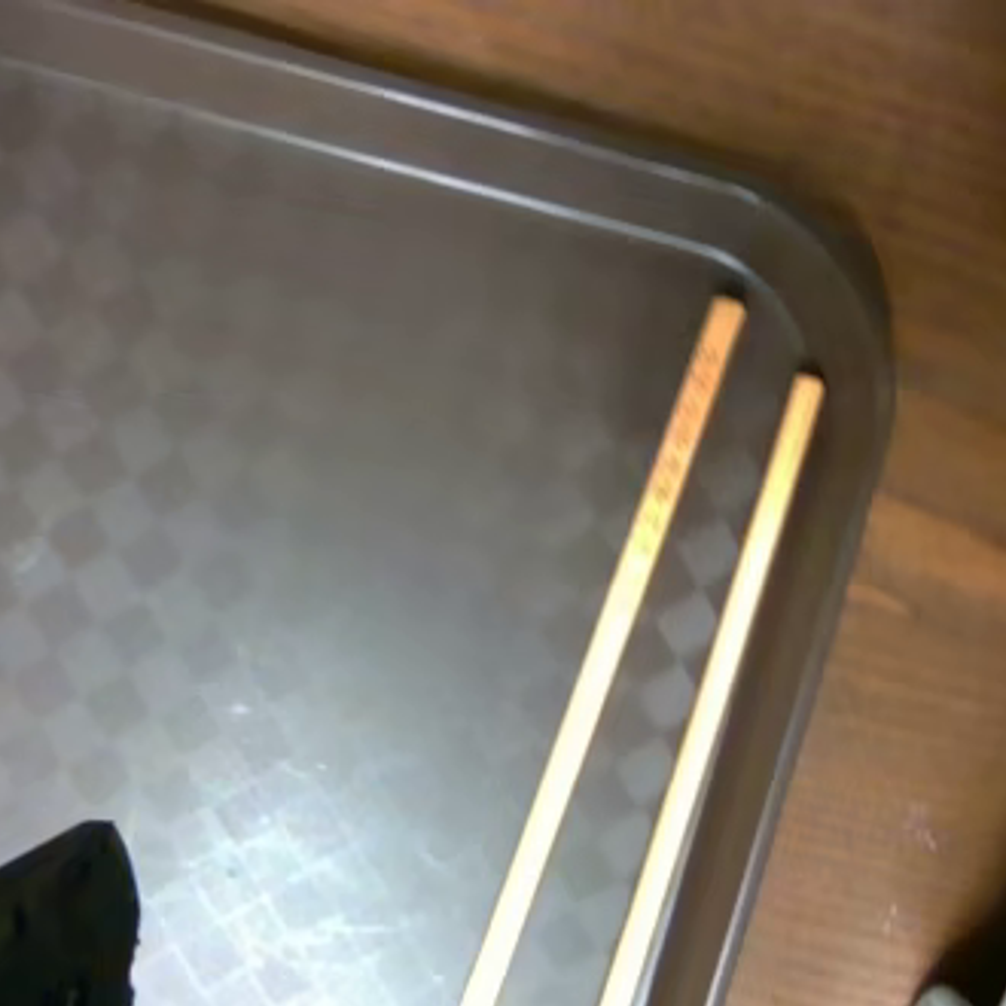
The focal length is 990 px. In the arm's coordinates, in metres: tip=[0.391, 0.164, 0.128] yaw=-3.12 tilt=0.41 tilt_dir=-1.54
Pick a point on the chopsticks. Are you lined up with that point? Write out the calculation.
Chopsticks: at (614, 632)
Spot straight below the gripper: (573, 682)
Offset right in the image ≈ 0.010 m
Offset up in the image ≈ 0.012 m
Image right, in the arm's axes = (cos(yaw), sin(yaw)) = (cos(-3.12), sin(-3.12)) = (-1.000, -0.022)
Image up, in the arm's axes = (-sin(yaw), cos(yaw)) = (0.022, -1.000)
Move = offset right × image right + offset up × image up = 0.010 × (-1.000, -0.022) + 0.012 × (0.022, -1.000) = (-0.010, -0.012) m
New position = tip + move = (0.391, 0.164) + (-0.010, -0.012) = (0.381, 0.152) m
Distance to move = √((-0.010)² + (-0.012)²) = 0.016 m
Lined up (within 0.02 m)? 0.016 < 0.02, so yes
